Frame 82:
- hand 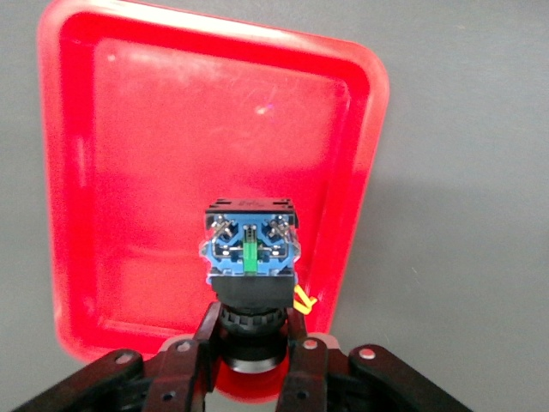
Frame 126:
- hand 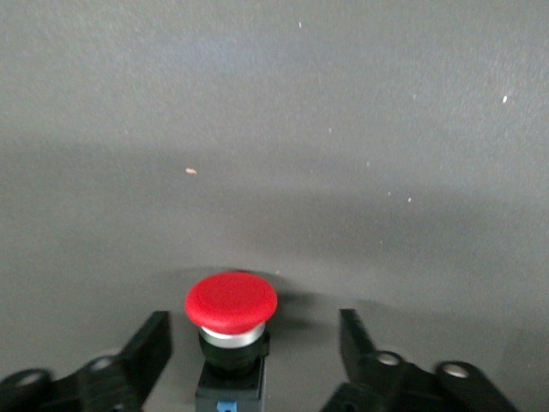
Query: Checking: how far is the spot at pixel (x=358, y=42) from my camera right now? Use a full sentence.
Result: The spot at pixel (x=358, y=42) sits 14.2 centimetres from the camera.
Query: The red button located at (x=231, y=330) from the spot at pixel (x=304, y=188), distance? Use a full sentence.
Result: The vector from the red button located at (x=231, y=330) to the spot at pixel (x=304, y=188) has a length of 7.1 centimetres.
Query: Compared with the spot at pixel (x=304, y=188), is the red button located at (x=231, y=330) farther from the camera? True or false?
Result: false
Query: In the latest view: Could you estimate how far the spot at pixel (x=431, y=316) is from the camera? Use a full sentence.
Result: The distance between the lens and the spot at pixel (x=431, y=316) is 17.0 centimetres.
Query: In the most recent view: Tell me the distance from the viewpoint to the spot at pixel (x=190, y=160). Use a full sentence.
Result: In camera coordinates, the spot at pixel (x=190, y=160) has a depth of 15.6 centimetres.
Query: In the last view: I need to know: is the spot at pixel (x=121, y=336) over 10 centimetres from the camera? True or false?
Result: true
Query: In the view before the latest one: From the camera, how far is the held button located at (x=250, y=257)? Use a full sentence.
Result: From the lens, the held button located at (x=250, y=257) is about 12.3 centimetres away.
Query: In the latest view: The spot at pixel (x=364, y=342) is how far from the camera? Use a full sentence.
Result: The depth of the spot at pixel (x=364, y=342) is 12.2 centimetres.
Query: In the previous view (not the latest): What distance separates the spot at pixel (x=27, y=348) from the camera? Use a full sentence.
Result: From where the picture was taken, the spot at pixel (x=27, y=348) is about 36.8 centimetres away.
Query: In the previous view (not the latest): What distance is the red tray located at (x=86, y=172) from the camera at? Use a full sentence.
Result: The red tray located at (x=86, y=172) lies at roughly 29.7 centimetres from the camera.
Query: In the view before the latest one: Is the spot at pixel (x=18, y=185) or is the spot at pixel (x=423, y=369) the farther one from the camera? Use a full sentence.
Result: Of the spot at pixel (x=18, y=185) and the spot at pixel (x=423, y=369), the more remote from the camera is the spot at pixel (x=423, y=369).
